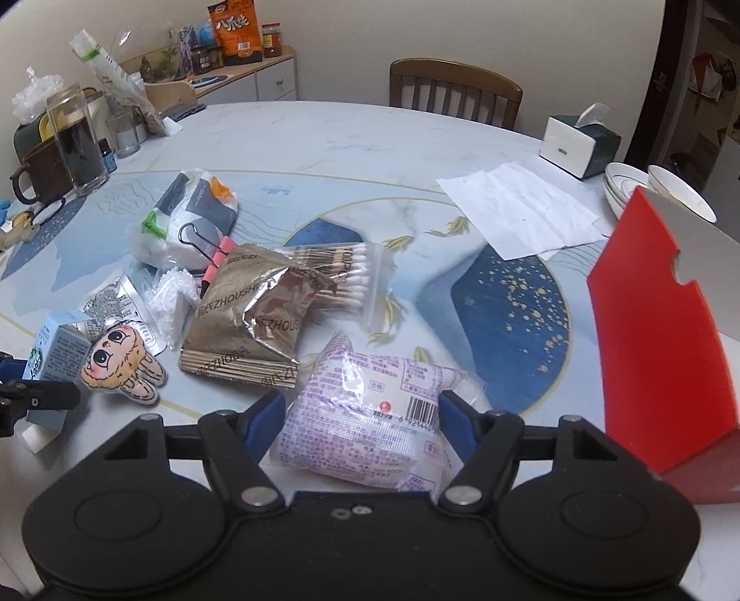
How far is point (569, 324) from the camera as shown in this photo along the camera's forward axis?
24.6 centimetres

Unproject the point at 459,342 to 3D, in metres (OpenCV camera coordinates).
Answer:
(0.062, 0.028, 0.232)

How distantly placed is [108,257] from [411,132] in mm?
446

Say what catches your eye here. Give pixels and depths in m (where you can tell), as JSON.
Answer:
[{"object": "binder clip", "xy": [208, 254], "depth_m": 0.254}, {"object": "tissue box", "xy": [579, 143], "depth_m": 0.404}, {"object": "clear purple-printed snack packet", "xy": [370, 417]}, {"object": "plush doll", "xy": [122, 366], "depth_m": 0.171}, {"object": "chair", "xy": [454, 92], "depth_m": 1.030}, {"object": "cotton swab pack", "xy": [343, 273], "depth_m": 0.241}]

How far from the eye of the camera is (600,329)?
0.234 metres

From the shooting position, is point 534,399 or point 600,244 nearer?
point 534,399

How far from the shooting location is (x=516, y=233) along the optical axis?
1.047 ft

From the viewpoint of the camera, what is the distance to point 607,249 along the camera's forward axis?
243 mm

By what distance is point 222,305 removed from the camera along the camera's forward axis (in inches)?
7.25

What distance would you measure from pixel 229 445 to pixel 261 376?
0.108 meters

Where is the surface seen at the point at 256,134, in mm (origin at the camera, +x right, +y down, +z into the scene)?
(-176, -263, 479)

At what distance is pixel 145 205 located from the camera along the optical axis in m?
0.345

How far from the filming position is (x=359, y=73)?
41.76 inches

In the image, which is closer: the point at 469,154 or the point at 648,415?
the point at 648,415

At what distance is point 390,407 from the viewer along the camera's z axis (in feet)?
0.429

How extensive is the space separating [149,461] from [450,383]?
0.408 feet

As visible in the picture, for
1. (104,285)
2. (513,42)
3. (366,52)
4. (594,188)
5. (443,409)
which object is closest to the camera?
(443,409)

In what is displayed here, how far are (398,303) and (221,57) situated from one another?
1167mm
